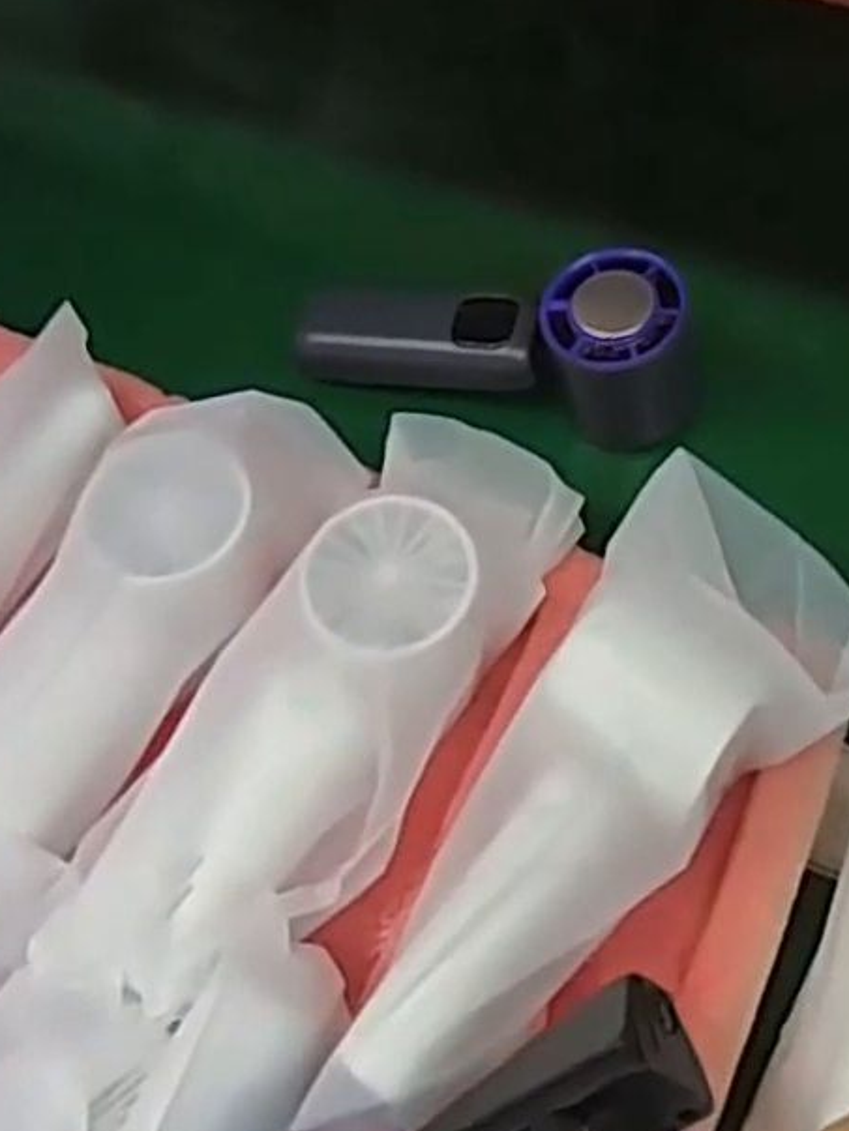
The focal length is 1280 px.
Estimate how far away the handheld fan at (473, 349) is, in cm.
48.2
